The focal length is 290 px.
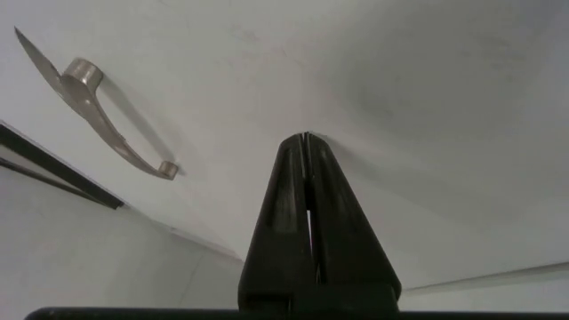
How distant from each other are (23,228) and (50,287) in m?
0.28

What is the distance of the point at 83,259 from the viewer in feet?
3.22

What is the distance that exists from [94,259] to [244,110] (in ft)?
3.44

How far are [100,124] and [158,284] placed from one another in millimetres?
847

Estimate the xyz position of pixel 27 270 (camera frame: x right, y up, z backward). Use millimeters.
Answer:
(-854, -381, -973)

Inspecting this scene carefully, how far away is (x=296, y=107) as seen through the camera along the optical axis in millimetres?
183

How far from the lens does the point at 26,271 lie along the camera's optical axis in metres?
0.97

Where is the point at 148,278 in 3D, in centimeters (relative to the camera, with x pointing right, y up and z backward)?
(-42.5, -39.1, -93.2)

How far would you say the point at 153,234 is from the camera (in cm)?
100.5

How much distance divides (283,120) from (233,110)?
0.04 meters

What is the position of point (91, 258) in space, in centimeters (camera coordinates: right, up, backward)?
(-64.5, -34.2, -98.0)

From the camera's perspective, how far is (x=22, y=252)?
1008mm

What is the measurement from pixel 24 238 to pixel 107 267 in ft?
1.17

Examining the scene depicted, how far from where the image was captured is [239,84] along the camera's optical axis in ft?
0.60

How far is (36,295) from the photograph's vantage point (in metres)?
0.93

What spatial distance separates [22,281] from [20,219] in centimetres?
24.6

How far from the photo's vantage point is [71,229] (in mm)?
1037

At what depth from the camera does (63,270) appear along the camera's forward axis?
0.96 meters
